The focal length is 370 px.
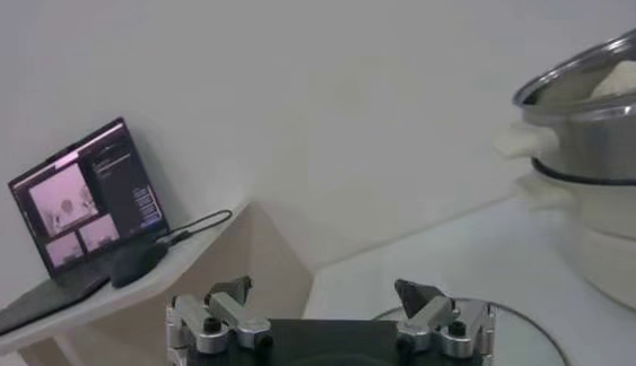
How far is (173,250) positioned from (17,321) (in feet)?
0.887

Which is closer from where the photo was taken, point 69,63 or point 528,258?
point 528,258

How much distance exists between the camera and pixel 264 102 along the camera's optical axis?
28.14 inches

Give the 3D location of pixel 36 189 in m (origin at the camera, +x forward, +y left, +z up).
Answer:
(0.827, 0.643, -0.014)

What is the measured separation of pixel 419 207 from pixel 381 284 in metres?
0.180

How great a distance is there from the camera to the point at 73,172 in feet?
2.625

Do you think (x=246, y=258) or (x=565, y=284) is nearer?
(x=565, y=284)

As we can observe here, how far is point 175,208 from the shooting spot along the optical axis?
0.805m

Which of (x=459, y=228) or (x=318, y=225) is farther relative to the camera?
(x=318, y=225)

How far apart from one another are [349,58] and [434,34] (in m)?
0.147

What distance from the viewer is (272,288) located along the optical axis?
818 millimetres

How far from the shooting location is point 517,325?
0.410m

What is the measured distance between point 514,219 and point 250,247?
1.681ft

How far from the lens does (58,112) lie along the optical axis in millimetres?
792

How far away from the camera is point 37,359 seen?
2.496 feet

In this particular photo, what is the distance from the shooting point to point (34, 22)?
2.458ft

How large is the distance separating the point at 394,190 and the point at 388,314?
0.257 meters

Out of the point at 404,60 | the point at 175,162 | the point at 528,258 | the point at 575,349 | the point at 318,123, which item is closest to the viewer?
the point at 575,349

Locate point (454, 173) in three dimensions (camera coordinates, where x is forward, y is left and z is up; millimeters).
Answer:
(689, -251, 17)

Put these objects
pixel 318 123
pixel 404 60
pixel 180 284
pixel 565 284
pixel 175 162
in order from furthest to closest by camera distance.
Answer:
pixel 180 284 → pixel 175 162 → pixel 318 123 → pixel 404 60 → pixel 565 284

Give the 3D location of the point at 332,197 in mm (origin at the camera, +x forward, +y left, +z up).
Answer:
(741, -29, -28)

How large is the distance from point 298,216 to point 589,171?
524 millimetres

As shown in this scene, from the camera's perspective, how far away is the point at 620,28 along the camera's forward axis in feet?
1.928
